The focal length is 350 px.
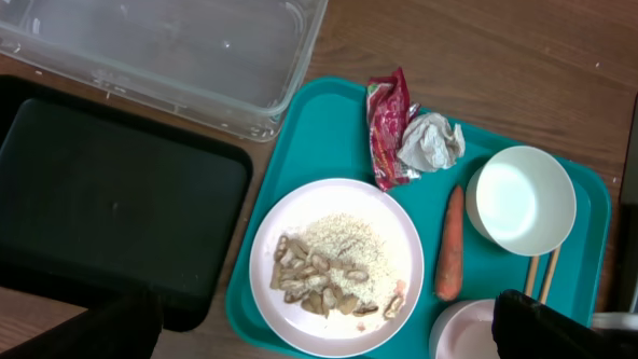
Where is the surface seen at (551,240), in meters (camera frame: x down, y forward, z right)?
(0.068, 0.375, 0.256)

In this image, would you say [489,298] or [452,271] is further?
[489,298]

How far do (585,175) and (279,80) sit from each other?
39.5cm

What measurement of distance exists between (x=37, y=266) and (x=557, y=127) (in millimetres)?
622

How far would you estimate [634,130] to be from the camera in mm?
447

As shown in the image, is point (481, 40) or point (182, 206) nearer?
point (182, 206)

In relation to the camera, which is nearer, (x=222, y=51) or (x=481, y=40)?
(x=222, y=51)

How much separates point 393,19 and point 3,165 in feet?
1.53

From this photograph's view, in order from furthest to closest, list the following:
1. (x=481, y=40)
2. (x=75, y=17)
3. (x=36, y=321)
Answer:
(x=481, y=40) → (x=75, y=17) → (x=36, y=321)

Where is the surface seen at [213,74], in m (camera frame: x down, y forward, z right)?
(-0.119, 0.401, -0.119)

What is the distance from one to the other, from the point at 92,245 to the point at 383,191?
1.017 ft

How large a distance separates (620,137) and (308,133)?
0.41m

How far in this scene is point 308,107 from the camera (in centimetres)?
40.7

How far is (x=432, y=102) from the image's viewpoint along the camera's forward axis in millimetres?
428

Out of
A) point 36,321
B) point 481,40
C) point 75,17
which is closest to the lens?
point 36,321

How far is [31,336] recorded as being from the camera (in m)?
0.35

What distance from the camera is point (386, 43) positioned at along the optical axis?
1.416 feet

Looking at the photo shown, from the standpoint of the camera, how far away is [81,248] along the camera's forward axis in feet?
1.21

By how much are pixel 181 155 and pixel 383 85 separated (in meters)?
0.23

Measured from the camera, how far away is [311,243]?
38.0 cm

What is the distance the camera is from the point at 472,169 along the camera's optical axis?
0.42m

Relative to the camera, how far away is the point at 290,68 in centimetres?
40.8

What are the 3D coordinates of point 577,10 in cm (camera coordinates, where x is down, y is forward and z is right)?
(-23.2, 46.6, 35.4)
